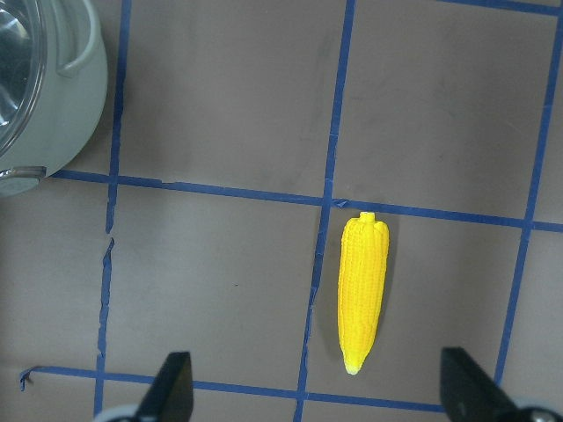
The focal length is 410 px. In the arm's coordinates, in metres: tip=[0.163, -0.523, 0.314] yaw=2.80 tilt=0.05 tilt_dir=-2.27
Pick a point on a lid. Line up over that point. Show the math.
Lid: pixel (22, 35)
Where the gripper would land: (291, 248)
Gap right in the image: about -0.261 m
Gap up in the image: about 0.224 m
Image right, in the arm's axes = (cos(yaw), sin(yaw)) = (cos(2.80), sin(2.80)) = (-0.942, 0.335)
Image up, in the arm's axes = (-sin(yaw), cos(yaw)) = (-0.335, -0.942)
Move = gap right * image right + gap up * image up = -0.261 * (-0.942, 0.335) + 0.224 * (-0.335, -0.942) = (0.171, -0.298) m
New position = tip + move = (0.163, -0.523) + (0.171, -0.298) = (0.334, -0.821) m
Distance to move = sqrt(0.171^2 + (-0.298)^2) = 0.344 m
Lined up to begin with (within 0.02 m)? 0.344 >= 0.02, so no
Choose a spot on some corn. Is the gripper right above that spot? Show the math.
Corn: pixel (366, 235)
Where the gripper would land: (291, 248)
Gap right in the image: about 0.077 m
Gap up in the image: about 0.019 m
Image right, in the arm's axes = (cos(yaw), sin(yaw)) = (cos(2.80), sin(2.80)) = (-0.942, 0.335)
Image up, in the arm's axes = (-sin(yaw), cos(yaw)) = (-0.335, -0.942)
Move = gap right * image right + gap up * image up = 0.077 * (-0.942, 0.335) + 0.019 * (-0.335, -0.942) = (-0.079, 0.008) m
New position = tip + move = (0.163, -0.523) + (-0.079, 0.008) = (0.084, -0.515) m
Distance to move = sqrt((-0.079)^2 + 0.008^2) = 0.079 m
Lined up (within 0.02 m)? 0.079 >= 0.02, so no
